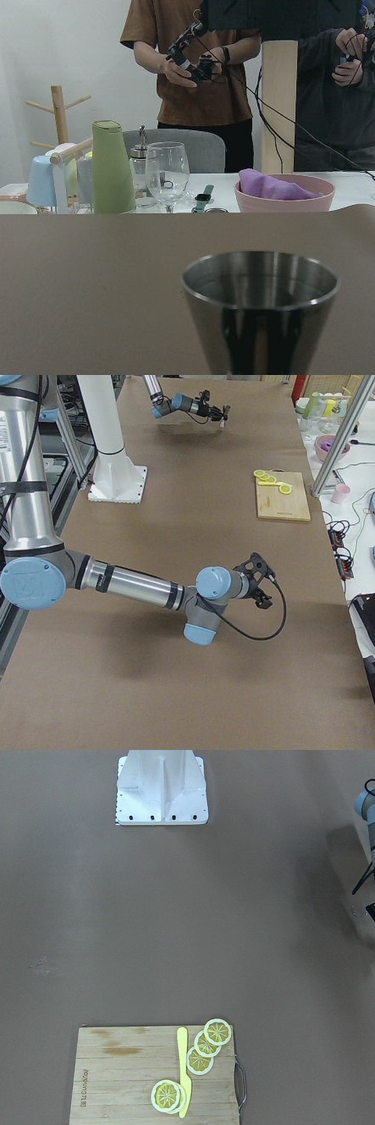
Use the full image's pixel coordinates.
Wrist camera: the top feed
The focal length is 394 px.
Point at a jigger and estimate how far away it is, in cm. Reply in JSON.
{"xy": [261, 331], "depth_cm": 17.6}
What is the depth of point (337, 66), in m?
1.304
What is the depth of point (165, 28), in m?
1.485
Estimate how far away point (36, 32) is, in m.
2.257
